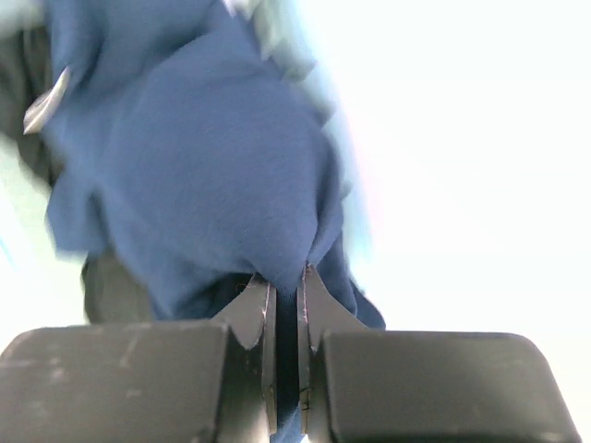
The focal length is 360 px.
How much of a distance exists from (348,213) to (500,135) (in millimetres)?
137

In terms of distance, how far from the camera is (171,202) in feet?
0.442

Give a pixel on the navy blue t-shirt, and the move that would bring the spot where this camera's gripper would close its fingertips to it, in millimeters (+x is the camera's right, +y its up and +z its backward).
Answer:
(203, 166), offset (-31, 38, 18)

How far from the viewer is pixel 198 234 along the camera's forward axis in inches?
5.02

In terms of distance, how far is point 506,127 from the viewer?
283mm

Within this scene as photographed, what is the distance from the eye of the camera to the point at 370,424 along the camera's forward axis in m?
0.032

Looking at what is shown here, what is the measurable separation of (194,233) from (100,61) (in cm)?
13.6

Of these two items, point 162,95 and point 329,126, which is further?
point 329,126

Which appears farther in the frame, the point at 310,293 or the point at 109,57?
the point at 109,57

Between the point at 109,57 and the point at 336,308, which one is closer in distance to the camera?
the point at 336,308

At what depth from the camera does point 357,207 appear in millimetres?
324

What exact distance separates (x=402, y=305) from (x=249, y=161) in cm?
25.0

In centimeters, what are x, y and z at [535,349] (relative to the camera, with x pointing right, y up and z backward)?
(2.2, -1.2, -3.3)

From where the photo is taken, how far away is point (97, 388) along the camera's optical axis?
31 millimetres

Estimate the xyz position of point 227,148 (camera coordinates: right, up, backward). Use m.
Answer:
(-0.026, 0.027, -0.134)

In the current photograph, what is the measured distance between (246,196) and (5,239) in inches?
11.13

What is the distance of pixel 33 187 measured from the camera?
30.0 centimetres

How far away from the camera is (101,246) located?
9.19 inches
